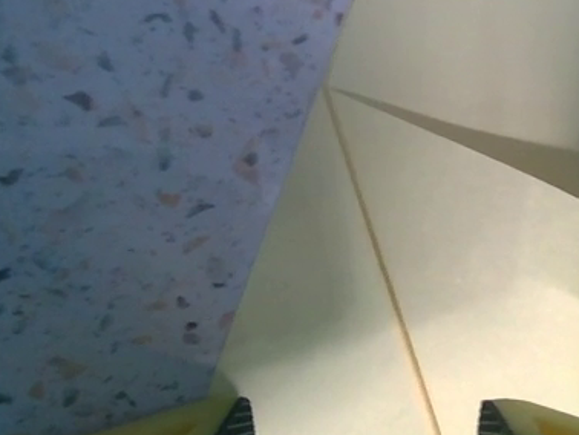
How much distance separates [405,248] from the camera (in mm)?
105

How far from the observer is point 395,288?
0.349 feet

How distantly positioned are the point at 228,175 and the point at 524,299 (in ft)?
0.264

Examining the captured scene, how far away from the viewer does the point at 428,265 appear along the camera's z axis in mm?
109

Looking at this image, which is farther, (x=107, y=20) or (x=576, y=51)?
(x=576, y=51)

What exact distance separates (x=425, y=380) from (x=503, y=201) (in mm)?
39

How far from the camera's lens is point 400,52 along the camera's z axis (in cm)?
9.1

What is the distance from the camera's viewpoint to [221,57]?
7.6 cm

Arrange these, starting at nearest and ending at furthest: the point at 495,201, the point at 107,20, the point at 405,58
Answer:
the point at 107,20 < the point at 405,58 < the point at 495,201

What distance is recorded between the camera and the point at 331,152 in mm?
90

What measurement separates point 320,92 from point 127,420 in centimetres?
5.3

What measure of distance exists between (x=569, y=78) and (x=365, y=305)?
0.064 metres

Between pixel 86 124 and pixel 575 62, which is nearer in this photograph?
pixel 86 124

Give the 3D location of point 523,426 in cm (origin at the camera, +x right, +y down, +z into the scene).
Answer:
(3.1, 2.7, 7.5)

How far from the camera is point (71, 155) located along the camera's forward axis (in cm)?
7.0

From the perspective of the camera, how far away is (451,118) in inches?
3.99

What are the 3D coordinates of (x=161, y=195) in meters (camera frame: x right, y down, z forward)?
(-0.016, -0.003, 0.078)

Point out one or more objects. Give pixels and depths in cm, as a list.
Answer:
- paper (510, 26): 10.3 cm
